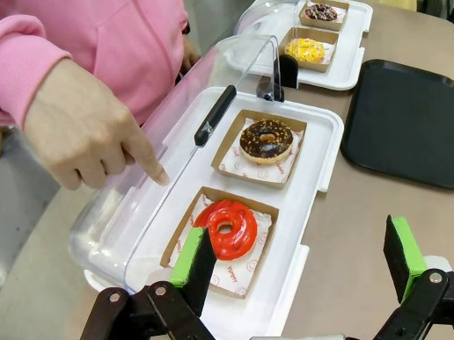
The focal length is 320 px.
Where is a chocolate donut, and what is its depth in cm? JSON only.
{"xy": [267, 140], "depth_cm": 55.7}
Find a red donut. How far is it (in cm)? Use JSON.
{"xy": [231, 245], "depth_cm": 41.6}
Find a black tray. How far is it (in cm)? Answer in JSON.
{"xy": [407, 129], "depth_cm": 61.0}
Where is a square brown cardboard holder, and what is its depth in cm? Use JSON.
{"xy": [296, 125], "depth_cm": 59.3}
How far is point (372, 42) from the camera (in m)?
0.831
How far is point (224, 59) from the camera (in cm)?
43.8
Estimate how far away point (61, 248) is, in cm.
125.2
